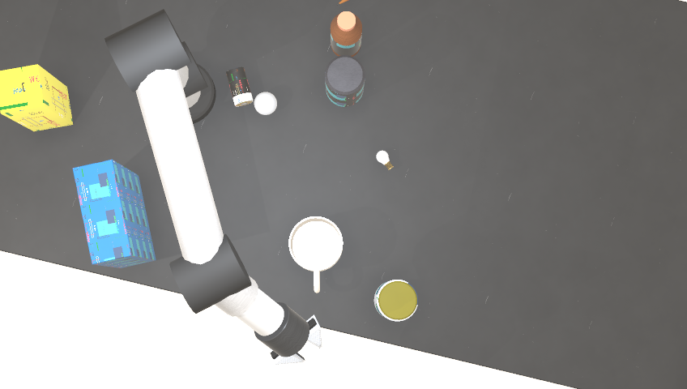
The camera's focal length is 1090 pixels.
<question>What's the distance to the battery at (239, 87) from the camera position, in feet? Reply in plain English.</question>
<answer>Estimated at 6 feet.</answer>
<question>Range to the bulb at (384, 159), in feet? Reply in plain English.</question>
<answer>Depth: 6 feet.</answer>
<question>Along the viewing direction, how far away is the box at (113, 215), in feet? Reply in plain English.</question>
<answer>Close to 5 feet.</answer>
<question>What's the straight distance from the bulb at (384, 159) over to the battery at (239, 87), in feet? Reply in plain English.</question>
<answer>Around 1 foot, point to point.</answer>
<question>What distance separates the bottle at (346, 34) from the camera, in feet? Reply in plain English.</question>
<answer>Estimated at 6 feet.</answer>
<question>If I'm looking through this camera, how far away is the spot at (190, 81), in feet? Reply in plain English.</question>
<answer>The spot at (190, 81) sits about 6 feet away.</answer>
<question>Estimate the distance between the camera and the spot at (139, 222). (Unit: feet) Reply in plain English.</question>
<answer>It's about 6 feet away.</answer>
